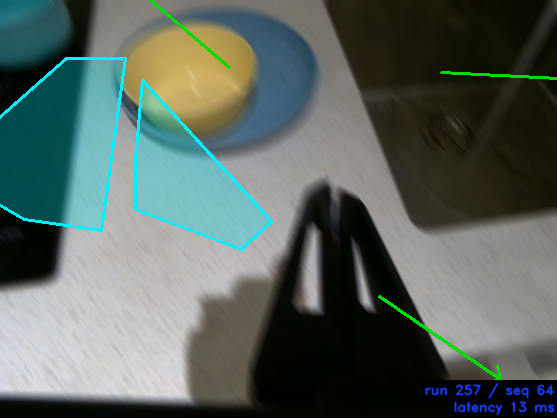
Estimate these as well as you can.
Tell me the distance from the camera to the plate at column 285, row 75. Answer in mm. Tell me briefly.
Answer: The depth is 386 millimetres.
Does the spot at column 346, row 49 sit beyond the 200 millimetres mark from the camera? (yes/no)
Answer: Yes
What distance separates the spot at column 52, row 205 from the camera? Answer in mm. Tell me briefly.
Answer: I'd say 311 millimetres.
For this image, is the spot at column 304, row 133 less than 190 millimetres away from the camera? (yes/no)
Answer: No
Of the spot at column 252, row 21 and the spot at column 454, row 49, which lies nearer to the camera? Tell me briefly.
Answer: The spot at column 252, row 21 is closest.
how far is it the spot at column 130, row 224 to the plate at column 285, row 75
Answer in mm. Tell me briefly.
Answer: Approximately 210 millimetres.
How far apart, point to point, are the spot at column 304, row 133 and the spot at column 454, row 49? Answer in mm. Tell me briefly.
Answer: About 452 millimetres apart.
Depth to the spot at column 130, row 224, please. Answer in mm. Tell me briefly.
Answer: Maybe 306 millimetres.
